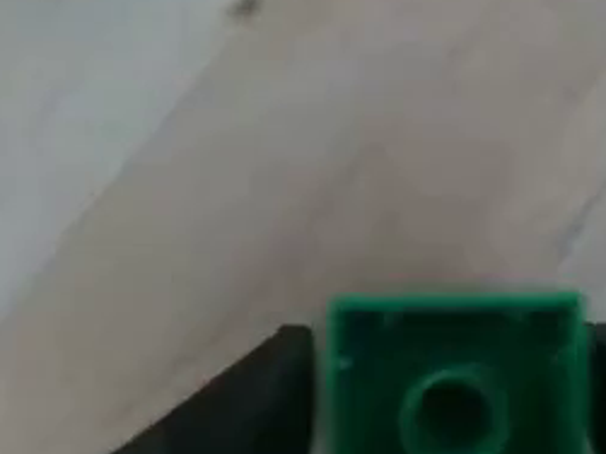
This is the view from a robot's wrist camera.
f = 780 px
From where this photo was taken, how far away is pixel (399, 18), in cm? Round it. Depth: 12 cm.
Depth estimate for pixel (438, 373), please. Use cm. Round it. About 10 cm.
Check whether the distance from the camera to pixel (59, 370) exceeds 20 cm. No
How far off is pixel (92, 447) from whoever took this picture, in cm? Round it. 12 cm or so.
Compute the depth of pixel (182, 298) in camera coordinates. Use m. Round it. I'd say 0.12 m.
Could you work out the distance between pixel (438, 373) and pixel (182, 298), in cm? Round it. About 4 cm apart.
